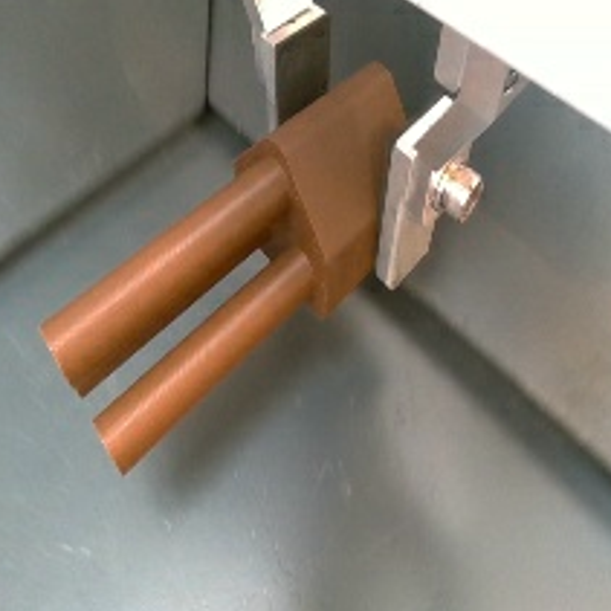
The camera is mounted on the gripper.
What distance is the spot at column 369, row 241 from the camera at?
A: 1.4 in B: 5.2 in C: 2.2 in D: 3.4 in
B
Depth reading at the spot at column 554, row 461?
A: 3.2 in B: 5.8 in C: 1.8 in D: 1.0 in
B
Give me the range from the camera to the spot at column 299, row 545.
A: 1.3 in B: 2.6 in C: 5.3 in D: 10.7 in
C
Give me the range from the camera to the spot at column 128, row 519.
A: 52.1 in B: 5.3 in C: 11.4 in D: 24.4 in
B
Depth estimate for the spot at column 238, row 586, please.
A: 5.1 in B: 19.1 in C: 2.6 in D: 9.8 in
A
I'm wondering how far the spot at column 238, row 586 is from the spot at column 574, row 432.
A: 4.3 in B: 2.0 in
A
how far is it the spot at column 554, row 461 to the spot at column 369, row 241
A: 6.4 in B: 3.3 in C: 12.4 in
B
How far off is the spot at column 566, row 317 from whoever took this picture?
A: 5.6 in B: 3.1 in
A
